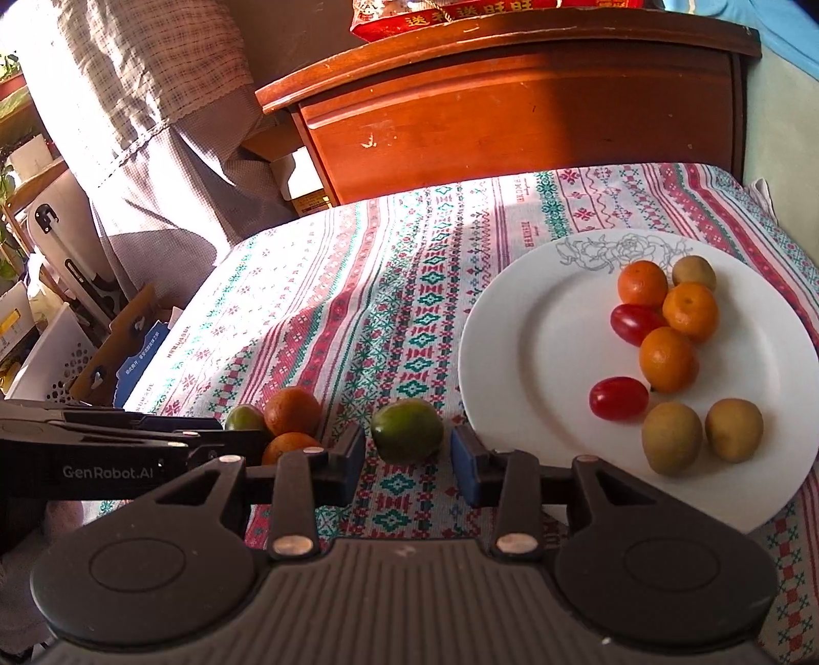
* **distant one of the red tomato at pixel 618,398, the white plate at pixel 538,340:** the white plate
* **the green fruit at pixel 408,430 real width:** 30mm
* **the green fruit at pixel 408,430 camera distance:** 156mm
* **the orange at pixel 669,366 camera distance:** 131mm
